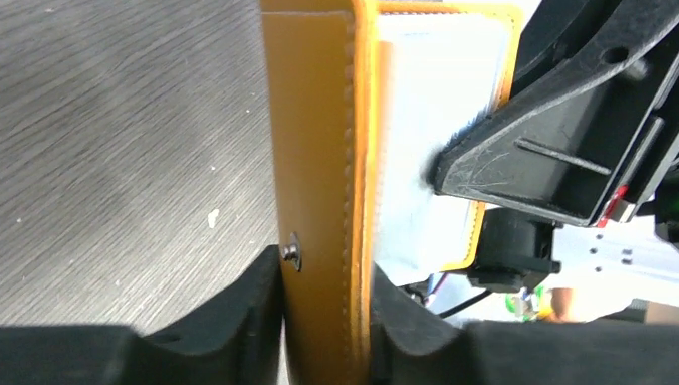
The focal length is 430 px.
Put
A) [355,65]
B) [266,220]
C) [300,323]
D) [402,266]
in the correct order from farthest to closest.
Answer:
1. [266,220]
2. [402,266]
3. [300,323]
4. [355,65]

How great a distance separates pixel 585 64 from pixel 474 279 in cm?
34.9

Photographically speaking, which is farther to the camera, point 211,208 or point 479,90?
point 211,208

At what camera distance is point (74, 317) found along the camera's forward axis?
0.554 ft

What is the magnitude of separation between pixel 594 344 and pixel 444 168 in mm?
115

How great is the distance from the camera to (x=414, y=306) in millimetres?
91

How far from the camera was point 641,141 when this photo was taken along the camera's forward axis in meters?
0.167

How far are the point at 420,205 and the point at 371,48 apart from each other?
92mm

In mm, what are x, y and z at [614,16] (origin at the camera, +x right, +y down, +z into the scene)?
(101, -65, 164)

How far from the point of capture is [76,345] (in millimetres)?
32

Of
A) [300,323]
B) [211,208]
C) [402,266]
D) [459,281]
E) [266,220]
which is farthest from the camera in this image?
[459,281]

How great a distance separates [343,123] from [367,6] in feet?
0.062

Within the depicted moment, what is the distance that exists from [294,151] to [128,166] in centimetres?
12.7

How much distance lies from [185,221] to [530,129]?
164 mm

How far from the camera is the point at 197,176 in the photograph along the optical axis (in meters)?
0.225

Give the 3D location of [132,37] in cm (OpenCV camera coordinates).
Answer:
(-9.1, -6.8, 18.8)

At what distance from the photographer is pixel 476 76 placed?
0.143m

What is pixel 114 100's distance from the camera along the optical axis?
181 millimetres

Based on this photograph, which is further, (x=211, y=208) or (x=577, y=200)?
(x=211, y=208)

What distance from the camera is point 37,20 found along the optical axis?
6.03 inches

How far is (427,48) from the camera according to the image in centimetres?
12.9

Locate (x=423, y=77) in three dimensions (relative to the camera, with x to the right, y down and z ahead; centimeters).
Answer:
(2.5, -3.5, 13.3)
